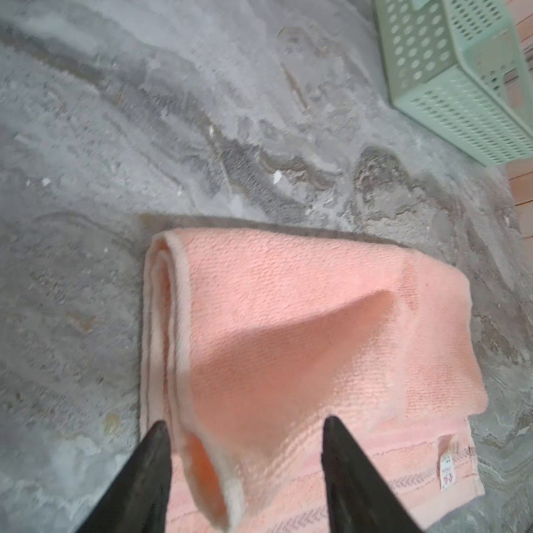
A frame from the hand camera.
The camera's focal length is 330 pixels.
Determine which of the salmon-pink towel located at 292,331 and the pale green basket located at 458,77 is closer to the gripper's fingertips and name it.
salmon-pink towel
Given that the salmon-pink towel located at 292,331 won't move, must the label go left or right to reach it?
left
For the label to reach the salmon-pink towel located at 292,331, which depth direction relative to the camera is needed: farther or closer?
closer
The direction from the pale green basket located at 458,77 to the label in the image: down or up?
down
